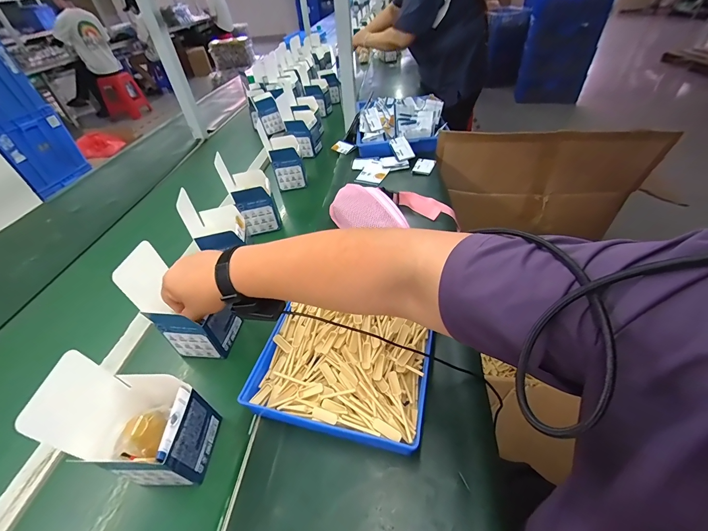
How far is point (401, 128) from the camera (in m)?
0.931
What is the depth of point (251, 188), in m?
0.679
